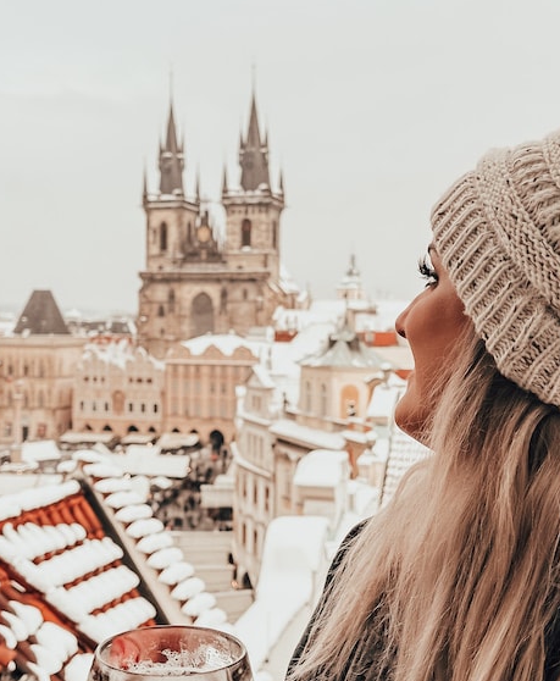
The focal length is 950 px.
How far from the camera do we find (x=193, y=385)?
163ft

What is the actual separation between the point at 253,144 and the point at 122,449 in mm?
32553

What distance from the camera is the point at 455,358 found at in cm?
103

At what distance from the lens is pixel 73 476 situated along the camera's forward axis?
477cm

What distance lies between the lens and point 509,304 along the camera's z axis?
95 cm

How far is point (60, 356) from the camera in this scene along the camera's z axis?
5410 cm

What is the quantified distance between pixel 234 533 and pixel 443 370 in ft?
96.4

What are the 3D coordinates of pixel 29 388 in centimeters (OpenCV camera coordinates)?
(-1418, 275, 5349)

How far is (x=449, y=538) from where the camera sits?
93 centimetres

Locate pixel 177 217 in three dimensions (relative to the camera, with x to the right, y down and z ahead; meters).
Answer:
(-7.45, -8.82, 69.64)

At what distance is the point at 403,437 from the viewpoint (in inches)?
326

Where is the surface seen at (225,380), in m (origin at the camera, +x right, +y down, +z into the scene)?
(-2.83, 2.07, 48.70)

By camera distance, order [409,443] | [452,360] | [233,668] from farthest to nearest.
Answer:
[409,443] > [452,360] > [233,668]

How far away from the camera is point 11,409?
5319cm

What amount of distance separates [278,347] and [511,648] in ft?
104

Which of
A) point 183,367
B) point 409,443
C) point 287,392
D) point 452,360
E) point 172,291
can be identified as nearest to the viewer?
point 452,360

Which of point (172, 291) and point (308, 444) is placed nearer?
point (308, 444)

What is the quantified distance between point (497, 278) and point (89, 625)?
2.75 m

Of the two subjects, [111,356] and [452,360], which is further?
[111,356]

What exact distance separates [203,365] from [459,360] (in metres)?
48.3

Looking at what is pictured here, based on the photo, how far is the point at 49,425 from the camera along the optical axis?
53.6 meters

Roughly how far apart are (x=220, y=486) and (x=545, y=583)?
120 feet

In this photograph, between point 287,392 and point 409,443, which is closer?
point 409,443
